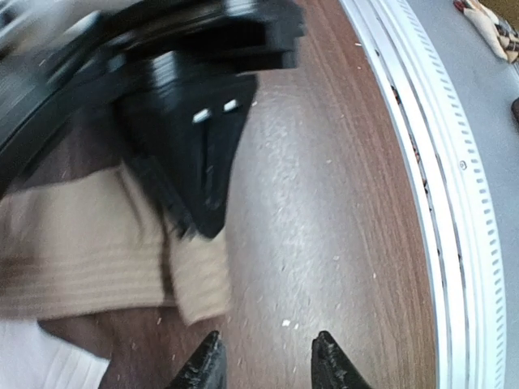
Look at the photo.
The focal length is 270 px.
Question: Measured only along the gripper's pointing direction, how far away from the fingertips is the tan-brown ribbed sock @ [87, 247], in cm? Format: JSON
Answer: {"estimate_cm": 4.2}

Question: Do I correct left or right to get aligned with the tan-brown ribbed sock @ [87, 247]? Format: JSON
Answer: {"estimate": "left"}

